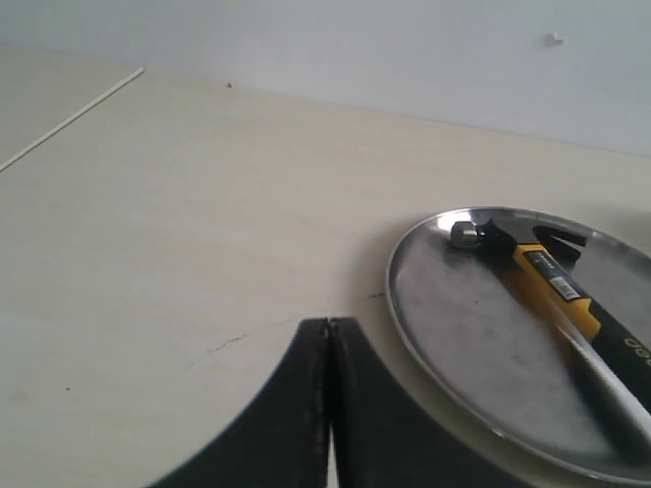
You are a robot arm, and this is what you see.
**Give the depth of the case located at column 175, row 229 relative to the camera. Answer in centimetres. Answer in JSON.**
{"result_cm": null}

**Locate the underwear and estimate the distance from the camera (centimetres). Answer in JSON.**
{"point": null, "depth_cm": null}

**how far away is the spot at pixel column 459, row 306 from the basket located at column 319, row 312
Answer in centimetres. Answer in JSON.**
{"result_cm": null}

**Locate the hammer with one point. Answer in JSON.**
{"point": [549, 283]}

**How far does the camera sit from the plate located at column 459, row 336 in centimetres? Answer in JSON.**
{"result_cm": 36}

